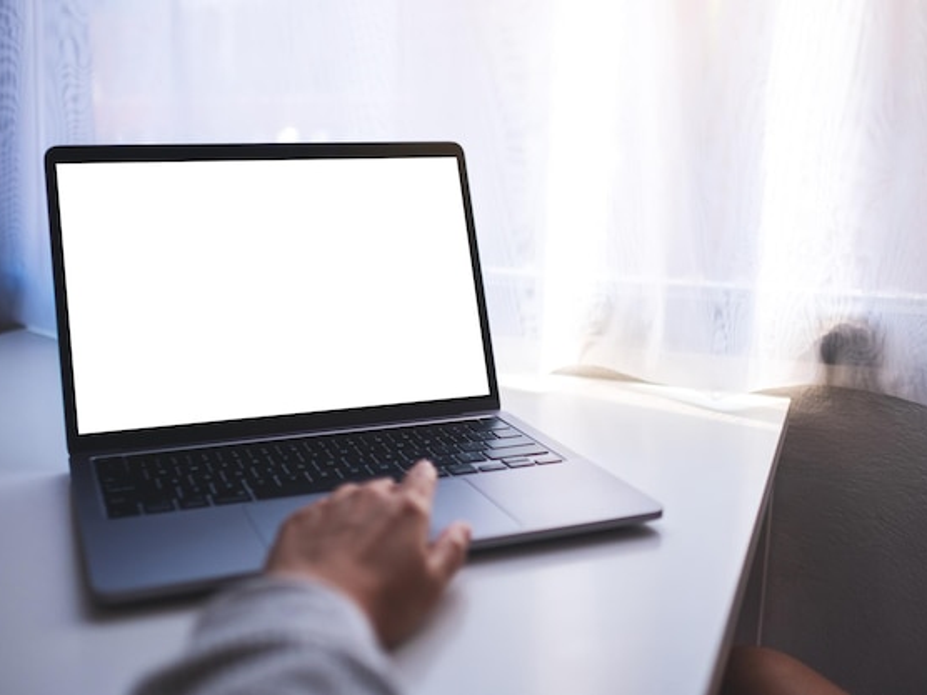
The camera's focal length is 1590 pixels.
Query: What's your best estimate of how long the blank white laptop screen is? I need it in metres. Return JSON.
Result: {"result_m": 0.26}
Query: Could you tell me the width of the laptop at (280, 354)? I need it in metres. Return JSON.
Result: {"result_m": 0.29}
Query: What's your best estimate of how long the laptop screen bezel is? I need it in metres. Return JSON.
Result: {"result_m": 0.27}
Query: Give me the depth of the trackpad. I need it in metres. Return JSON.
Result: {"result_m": 0.88}
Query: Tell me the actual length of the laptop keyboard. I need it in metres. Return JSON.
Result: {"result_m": 0.27}
